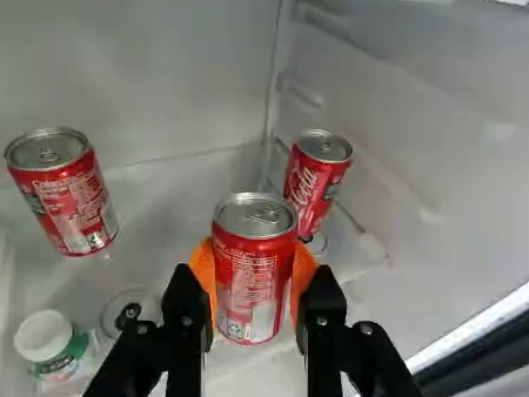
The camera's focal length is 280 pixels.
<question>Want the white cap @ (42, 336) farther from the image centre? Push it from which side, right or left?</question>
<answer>right</answer>
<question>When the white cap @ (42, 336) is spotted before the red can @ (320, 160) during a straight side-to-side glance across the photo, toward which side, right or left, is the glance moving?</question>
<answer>right</answer>
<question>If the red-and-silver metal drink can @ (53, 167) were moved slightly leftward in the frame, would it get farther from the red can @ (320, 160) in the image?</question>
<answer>yes</answer>
